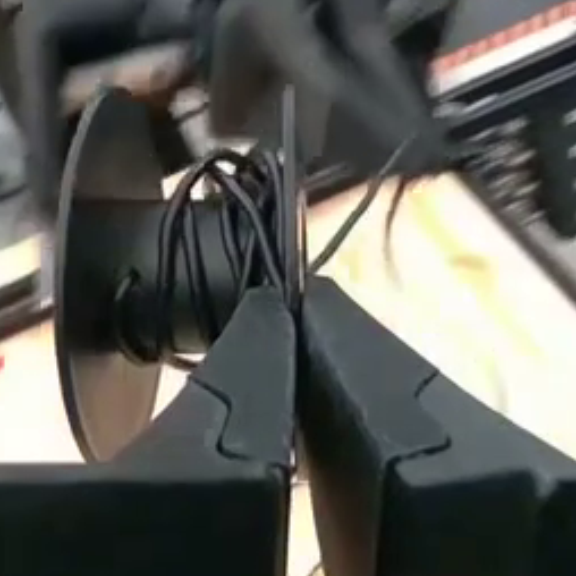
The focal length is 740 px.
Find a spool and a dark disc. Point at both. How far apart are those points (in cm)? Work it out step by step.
Spool: pixel (119, 332), depth ≈ 14.6 cm
Dark disc: pixel (114, 168), depth ≈ 15.3 cm
Difference in the image plane ≈ 3.3 cm
Depth difference = 15.3 - 14.6 = 0.7 cm
Total distance = √(difference in the image plane² + depth difference²) = √(3.3² + 0.7²) = 3.4 cm
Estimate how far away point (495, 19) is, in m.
2.510
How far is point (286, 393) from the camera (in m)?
0.070
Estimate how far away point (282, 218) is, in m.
0.119
